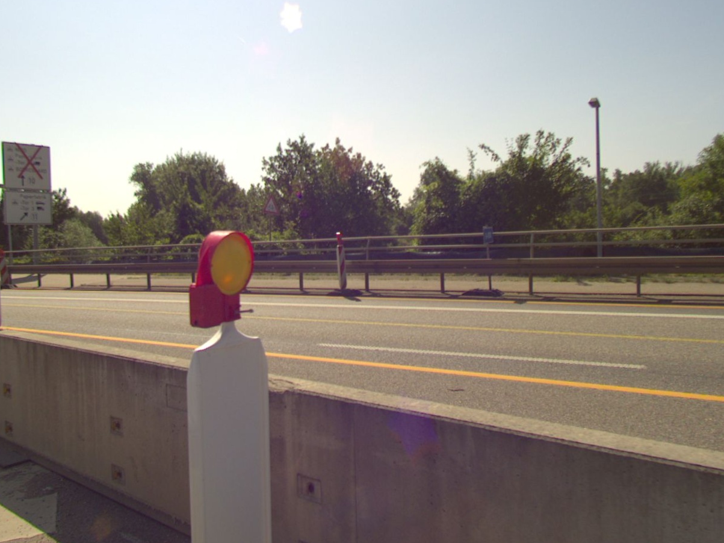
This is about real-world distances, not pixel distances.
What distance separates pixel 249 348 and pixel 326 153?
25.8 metres

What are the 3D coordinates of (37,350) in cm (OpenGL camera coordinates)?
(-515, -121, -915)

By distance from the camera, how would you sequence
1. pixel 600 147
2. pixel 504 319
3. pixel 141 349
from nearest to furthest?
1. pixel 141 349
2. pixel 504 319
3. pixel 600 147

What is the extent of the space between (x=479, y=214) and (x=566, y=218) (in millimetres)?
2382

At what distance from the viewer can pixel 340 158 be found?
30354 millimetres

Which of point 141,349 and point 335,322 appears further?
point 335,322

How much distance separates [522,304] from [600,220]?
4962mm

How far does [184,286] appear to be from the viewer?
20.8m

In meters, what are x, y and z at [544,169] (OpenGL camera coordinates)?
(5.27, 2.90, -17.92)

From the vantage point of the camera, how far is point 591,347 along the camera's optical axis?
316 inches

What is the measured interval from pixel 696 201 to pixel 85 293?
19355 mm

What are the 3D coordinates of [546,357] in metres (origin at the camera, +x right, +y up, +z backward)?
(2.19, -1.00, -7.43)

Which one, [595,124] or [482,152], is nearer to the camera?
[595,124]

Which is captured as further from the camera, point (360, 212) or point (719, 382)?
point (360, 212)

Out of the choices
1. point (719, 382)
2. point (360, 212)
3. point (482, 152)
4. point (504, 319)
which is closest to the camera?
point (719, 382)

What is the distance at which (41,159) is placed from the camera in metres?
28.8

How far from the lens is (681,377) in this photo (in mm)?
6331

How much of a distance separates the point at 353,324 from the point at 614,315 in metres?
4.49

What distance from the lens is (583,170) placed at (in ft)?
57.1

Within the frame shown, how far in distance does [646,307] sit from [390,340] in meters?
5.43

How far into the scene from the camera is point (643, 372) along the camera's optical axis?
6.45m

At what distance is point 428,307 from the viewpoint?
42.9 ft

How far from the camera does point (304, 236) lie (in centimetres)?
3029
